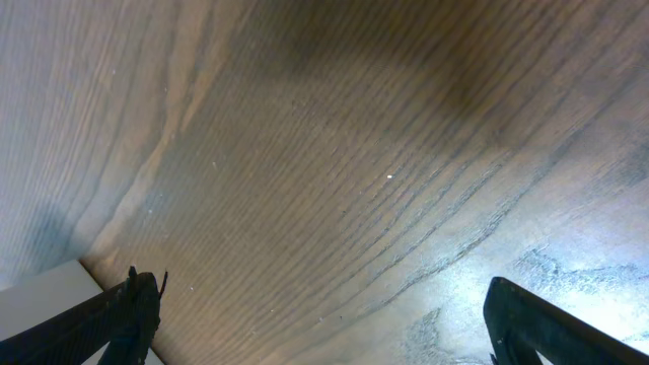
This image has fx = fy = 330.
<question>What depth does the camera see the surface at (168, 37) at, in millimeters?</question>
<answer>Estimated at 201 millimeters.</answer>
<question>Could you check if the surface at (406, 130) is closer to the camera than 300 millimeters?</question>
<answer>yes</answer>
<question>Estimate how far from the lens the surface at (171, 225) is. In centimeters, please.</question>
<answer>24.4 centimeters, roughly.</answer>
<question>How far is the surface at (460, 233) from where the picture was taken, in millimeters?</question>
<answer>156 millimeters from the camera.</answer>
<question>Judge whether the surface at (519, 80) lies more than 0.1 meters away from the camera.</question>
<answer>yes</answer>
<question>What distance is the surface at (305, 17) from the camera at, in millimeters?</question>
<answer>The surface at (305, 17) sits about 162 millimeters away.</answer>
